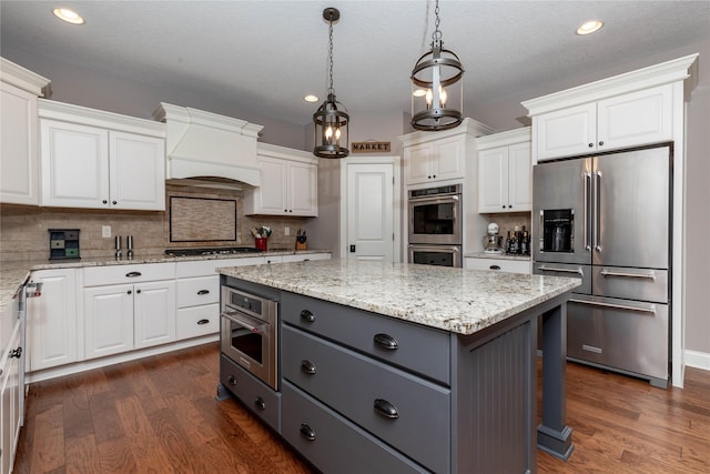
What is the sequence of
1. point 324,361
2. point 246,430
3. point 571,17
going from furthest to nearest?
1. point 571,17
2. point 246,430
3. point 324,361

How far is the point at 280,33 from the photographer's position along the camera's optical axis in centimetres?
276

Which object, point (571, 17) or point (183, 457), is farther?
point (571, 17)

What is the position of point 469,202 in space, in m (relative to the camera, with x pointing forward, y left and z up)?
(3.82, -1.25, 0.38)

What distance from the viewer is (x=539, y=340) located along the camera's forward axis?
3057 mm

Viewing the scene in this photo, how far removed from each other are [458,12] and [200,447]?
10.4 ft

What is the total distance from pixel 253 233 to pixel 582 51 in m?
3.96

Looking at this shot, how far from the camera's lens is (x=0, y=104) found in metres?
2.45

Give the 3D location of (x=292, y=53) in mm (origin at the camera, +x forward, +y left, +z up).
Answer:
(3082, 552, 1611)

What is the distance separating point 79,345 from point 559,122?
4.41 metres

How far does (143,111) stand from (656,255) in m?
4.78

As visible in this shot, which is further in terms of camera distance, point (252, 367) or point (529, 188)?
point (529, 188)

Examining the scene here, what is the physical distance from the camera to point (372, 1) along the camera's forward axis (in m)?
2.38

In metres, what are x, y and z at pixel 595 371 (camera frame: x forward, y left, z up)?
(2.86, -1.96, -1.10)

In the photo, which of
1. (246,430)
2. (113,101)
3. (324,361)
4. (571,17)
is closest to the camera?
(324,361)

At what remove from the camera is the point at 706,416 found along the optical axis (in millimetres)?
2125

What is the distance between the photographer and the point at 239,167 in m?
3.99

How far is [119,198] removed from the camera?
3236 mm

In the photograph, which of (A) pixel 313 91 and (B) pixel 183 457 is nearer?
(B) pixel 183 457

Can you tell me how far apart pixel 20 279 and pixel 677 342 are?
14.3ft

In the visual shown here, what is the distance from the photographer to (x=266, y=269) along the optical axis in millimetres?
2277

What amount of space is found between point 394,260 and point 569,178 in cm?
214

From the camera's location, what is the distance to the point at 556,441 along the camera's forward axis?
177cm
